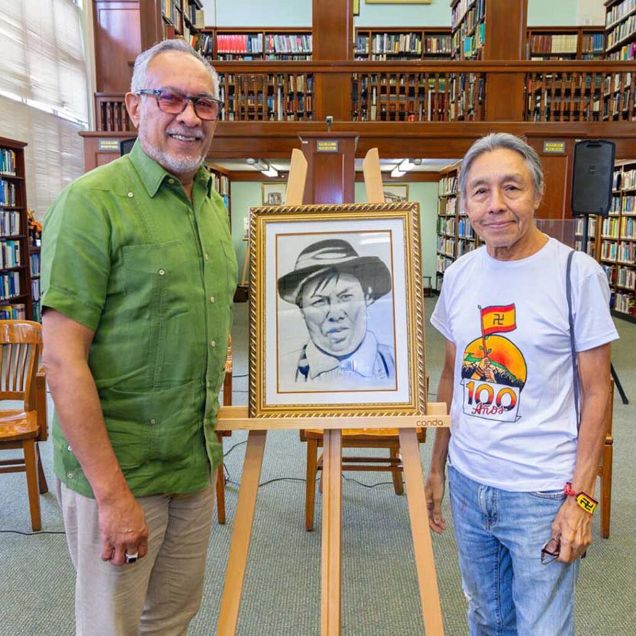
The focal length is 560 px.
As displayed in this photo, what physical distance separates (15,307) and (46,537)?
14.4 ft

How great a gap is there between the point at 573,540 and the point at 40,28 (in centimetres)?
778

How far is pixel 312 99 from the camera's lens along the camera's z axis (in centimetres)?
622

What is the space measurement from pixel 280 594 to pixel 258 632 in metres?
0.21

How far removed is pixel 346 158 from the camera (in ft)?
17.0

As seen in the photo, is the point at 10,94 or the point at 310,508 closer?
the point at 310,508

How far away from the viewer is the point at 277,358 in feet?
4.31

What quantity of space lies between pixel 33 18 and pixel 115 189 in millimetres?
6951

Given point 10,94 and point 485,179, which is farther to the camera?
point 10,94

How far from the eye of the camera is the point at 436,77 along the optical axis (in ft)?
20.1

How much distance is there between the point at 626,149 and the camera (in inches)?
236

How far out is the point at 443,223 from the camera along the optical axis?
10.7 m

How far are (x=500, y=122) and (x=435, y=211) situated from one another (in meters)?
5.13

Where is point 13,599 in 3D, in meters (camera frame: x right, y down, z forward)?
(-1.10, 1.01, 2.03)

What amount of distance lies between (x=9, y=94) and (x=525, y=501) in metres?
6.94

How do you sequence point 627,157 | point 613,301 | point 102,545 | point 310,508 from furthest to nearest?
point 613,301
point 627,157
point 310,508
point 102,545

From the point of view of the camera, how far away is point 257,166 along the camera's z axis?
30.2 ft

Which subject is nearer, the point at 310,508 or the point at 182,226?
the point at 182,226

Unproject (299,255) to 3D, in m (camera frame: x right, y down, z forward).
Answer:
(-0.04, -0.15, 1.34)

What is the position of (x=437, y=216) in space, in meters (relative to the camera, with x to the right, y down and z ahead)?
(2.36, -2.00, 11.12)

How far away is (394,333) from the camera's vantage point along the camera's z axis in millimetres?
1304

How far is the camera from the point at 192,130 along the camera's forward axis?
3.81 feet

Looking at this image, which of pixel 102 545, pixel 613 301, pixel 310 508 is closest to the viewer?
pixel 102 545
